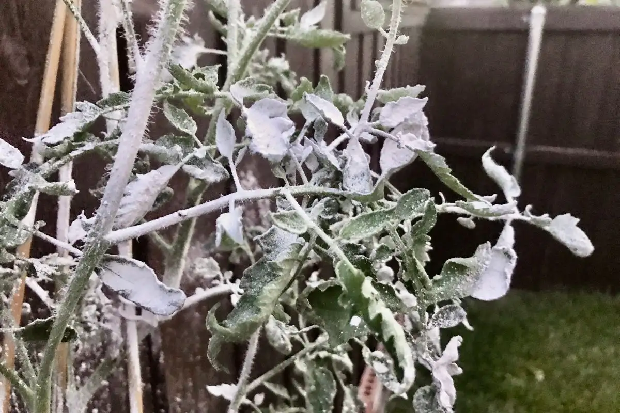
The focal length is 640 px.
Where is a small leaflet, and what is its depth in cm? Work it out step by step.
Location: (139, 285)
Endpoints: (99, 261), (179, 308)
Size in the image = sqrt((179 - 99)**2 + (308 - 261)**2) = 93 px
Physical size ~ 4.9 cm
Depth = focal length * physical size / size in the image = 640 * 4.9 / 93 = 33.7 cm
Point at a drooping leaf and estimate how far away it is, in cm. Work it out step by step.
Location: (258, 289)
Endpoints: (212, 363), (292, 234)
Size in the image = sqrt((292 - 212)**2 + (363 - 234)**2) = 152 px
Physical size ~ 7.6 cm
Depth = focal length * physical size / size in the image = 640 * 7.6 / 152 = 32.0 cm
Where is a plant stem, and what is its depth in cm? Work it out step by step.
Location: (215, 207)
Endpoints: (105, 237), (354, 196)
Size in the image = sqrt((354 - 105)**2 + (237 - 196)**2) = 252 px
Physical size ~ 13.3 cm
Depth = focal length * physical size / size in the image = 640 * 13.3 / 252 = 33.8 cm
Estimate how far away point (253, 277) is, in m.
0.338
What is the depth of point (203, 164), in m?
0.379
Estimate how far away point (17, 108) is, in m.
0.505
